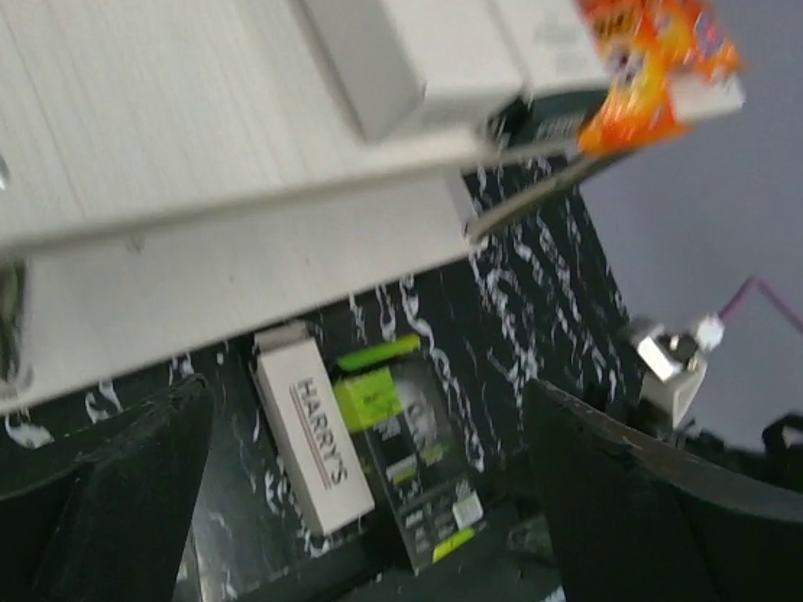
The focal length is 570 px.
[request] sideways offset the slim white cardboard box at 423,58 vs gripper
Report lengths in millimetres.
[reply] Just about 16 millimetres right.
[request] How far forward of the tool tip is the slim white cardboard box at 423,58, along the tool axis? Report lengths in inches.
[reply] Estimated 3.9 inches.
